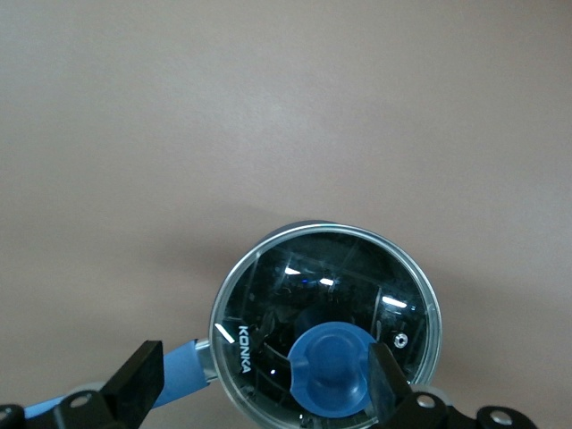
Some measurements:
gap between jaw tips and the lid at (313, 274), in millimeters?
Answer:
The gap is 100 millimeters.
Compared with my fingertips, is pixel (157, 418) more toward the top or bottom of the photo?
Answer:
Pixel (157, 418) is nearer the bottom of the photo than the fingertips.
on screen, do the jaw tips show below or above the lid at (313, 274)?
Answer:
The jaw tips appear below the lid at (313, 274) in the image.
